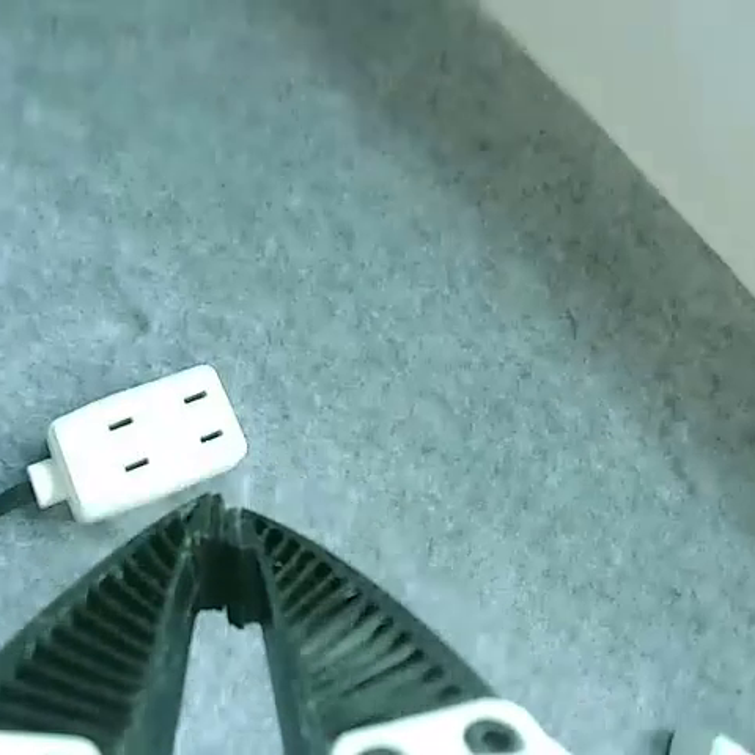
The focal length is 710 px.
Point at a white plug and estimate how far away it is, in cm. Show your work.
Position in the image: (137, 447)
Edges: (31, 486), (231, 410)
Size in the image = √((231 − 31)² + (486 − 410)²) = 214 px
True size ≈ 5.7 cm
Distance = focal length × true size / size in the image = 710 × 5.7 / 214 = 18.9 cm
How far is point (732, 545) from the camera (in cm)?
29.1
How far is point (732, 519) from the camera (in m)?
0.295
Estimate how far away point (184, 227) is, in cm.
23.8
